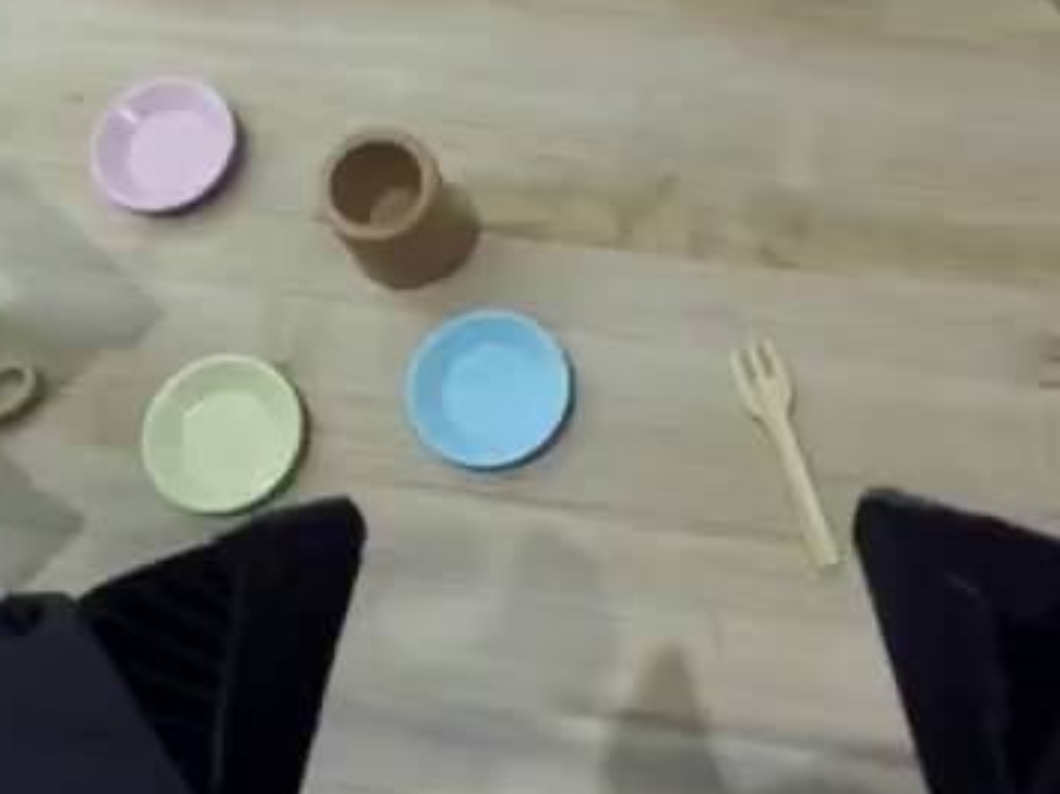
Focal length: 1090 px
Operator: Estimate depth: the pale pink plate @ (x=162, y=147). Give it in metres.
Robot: Roughly 0.584 metres.
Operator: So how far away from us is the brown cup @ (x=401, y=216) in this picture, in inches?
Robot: Roughly 19.6 inches.
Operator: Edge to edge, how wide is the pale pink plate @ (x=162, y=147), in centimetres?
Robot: About 8.0 centimetres, judging by the image.
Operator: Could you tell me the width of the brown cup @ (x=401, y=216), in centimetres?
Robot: Just about 5.4 centimetres.
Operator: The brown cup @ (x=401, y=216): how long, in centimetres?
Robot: My estimate is 7.8 centimetres.
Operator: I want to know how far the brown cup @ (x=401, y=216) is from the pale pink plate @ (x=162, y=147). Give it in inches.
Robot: About 6.9 inches apart.
